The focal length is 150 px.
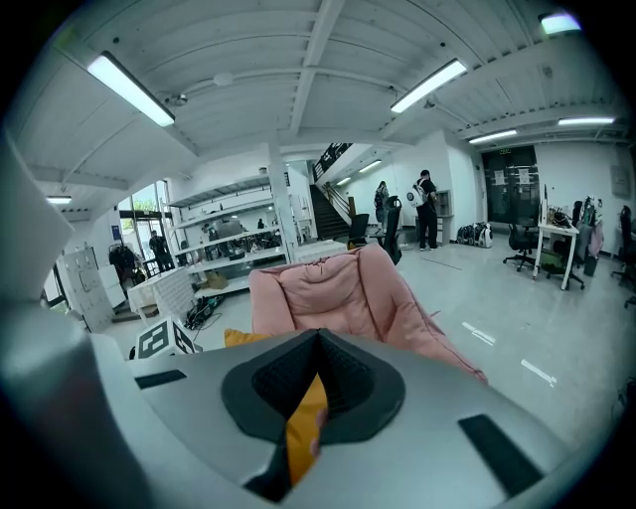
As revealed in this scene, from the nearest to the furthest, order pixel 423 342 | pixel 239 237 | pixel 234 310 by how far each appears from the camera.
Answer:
1. pixel 423 342
2. pixel 234 310
3. pixel 239 237

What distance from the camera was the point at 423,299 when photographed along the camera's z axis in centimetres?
148.0

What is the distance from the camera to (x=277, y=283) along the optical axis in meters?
0.62

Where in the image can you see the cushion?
(303, 424)

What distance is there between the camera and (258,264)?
118.76 inches

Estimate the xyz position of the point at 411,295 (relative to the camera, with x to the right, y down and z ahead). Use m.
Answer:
(0.368, 0.155, 0.537)

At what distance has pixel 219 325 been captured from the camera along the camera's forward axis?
5.339 ft

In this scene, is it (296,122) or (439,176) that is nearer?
(296,122)

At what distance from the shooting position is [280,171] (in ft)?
8.07

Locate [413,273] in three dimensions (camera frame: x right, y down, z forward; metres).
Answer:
(1.453, 0.262, 2.096)

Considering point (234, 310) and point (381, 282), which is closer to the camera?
point (381, 282)

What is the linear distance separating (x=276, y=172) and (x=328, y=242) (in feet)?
5.25

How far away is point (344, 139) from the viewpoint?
266.9cm

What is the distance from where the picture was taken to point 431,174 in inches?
115.39

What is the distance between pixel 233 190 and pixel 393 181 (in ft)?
14.18

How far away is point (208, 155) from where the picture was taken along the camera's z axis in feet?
6.87

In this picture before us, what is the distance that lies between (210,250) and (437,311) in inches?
140.67

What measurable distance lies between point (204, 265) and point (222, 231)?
73.4 cm
